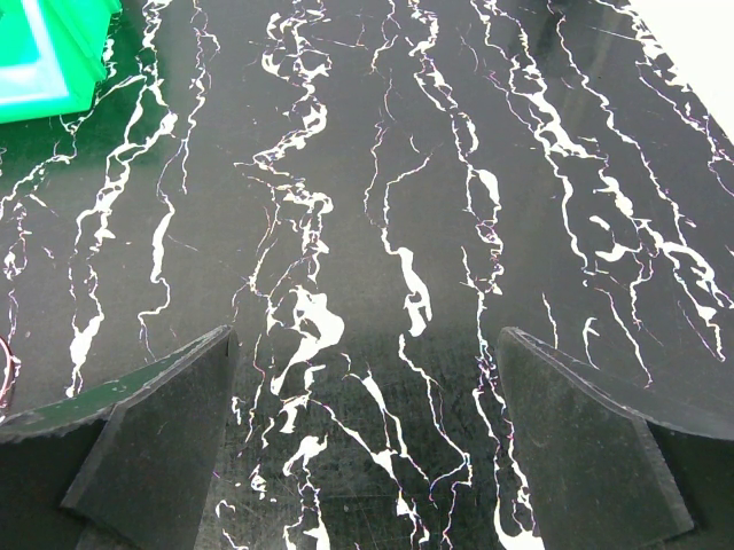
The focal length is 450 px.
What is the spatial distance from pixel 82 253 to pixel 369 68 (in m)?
0.23

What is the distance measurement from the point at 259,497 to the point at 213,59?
317 mm

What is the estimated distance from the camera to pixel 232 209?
0.27 metres

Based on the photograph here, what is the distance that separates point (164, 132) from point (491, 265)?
239 mm

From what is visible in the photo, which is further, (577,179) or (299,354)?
(577,179)

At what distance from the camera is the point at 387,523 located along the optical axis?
0.609 ft

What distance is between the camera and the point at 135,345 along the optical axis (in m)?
0.23

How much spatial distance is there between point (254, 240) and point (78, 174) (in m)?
0.14

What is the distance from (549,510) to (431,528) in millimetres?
92

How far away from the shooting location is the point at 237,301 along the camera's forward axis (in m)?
0.24

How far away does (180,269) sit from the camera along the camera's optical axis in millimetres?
254

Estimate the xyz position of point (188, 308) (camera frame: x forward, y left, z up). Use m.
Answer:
(0.242, 0.099, -0.016)

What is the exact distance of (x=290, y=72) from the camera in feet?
1.09

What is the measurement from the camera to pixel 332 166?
0.928 feet

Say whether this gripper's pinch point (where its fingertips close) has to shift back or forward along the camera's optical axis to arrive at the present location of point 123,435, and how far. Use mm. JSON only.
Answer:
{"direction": "back", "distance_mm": 69}

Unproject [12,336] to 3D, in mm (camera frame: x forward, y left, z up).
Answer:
(242, 196, -31)

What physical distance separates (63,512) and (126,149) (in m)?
0.30

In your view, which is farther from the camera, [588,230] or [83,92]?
[83,92]

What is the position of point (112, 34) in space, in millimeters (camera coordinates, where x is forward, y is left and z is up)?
(374, 218, 207)

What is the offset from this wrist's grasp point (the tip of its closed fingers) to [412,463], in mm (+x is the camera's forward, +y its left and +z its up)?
(47, -20, -61)

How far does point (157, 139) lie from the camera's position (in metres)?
0.31

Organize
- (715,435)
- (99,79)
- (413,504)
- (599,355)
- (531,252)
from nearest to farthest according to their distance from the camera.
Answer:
(715,435) < (413,504) < (599,355) < (531,252) < (99,79)

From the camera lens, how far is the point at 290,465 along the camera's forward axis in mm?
199

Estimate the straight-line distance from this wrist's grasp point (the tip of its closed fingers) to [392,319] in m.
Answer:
0.08

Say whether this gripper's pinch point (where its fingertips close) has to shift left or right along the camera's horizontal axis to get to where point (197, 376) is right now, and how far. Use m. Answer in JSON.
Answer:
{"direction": "left", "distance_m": 0.042}

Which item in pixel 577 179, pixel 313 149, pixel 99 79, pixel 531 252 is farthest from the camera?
pixel 99 79
